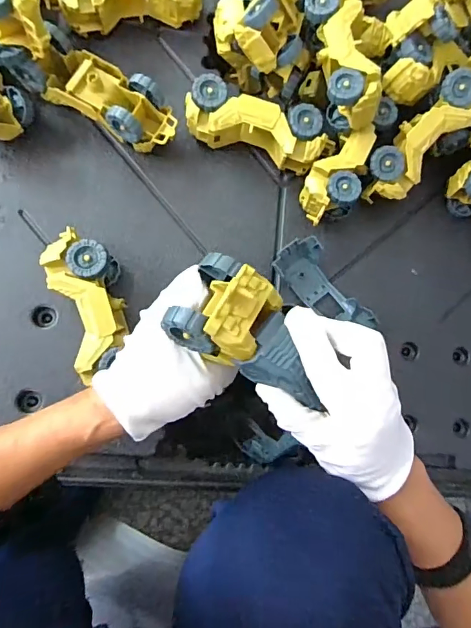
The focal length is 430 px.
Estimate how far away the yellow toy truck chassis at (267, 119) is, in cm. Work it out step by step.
Opposite edges: (186, 93), (319, 158)
Actual size ≈ 17.5 cm
Size in pixels = sqrt((319 - 186)^2 + (158 - 93)^2) = 148 px
Distance = focal length * actual size / size in pixels = 430 * 17.5 / 148 = 50.8 cm
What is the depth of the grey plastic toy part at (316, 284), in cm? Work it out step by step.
Opposite edges: (306, 236), (376, 329)
Actual size ≈ 13.9 cm
Size in pixels = sqrt((376 - 306)^2 + (329 - 236)^2) = 116 px
Distance = focal length * actual size / size in pixels = 430 * 13.9 / 116 = 51.5 cm
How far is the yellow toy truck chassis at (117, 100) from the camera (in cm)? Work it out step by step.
Opposite edges: (41, 62), (174, 136)
Actual size ≈ 17.0 cm
Size in pixels = sqrt((174 - 41)^2 + (136 - 62)^2) = 152 px
Distance = focal length * actual size / size in pixels = 430 * 17.0 / 152 = 48.1 cm
